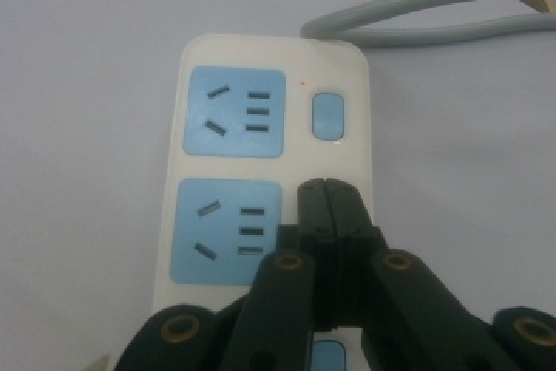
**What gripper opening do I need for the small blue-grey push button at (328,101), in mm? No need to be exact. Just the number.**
11

